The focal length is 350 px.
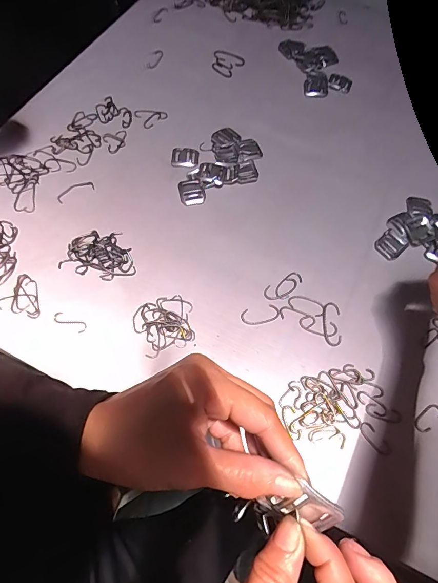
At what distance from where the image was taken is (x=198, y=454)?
17.4cm

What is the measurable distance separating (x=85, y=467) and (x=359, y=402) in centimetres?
26.0

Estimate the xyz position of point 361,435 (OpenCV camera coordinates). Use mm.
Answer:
(133, 135, 328)

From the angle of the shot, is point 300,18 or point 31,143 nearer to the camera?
point 31,143

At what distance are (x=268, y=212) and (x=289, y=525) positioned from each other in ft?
1.100

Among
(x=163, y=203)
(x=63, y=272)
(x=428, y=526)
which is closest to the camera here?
(x=428, y=526)

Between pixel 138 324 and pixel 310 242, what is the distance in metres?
0.218

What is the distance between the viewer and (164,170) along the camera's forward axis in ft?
1.464

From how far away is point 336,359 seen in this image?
1.173 feet

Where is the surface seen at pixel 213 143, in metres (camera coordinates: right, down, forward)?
(-0.008, -0.198, 0.469)

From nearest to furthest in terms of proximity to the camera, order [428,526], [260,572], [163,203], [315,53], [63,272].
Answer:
[260,572] → [428,526] → [63,272] → [163,203] → [315,53]

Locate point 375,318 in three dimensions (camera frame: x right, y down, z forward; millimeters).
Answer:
(168, 29, 377)

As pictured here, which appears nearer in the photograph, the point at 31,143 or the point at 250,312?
the point at 250,312

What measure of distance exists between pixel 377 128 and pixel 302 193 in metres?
0.167

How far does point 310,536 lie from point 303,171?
404 mm

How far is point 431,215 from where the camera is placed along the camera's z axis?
433 millimetres

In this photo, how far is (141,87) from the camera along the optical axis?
0.531 meters

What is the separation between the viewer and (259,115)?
1.636ft

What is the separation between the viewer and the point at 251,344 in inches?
14.22

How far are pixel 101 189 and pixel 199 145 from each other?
14.0 cm

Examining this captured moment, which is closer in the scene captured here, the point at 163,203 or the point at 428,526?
the point at 428,526

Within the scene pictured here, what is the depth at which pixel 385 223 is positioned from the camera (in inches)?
16.89

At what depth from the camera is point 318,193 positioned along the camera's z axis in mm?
445
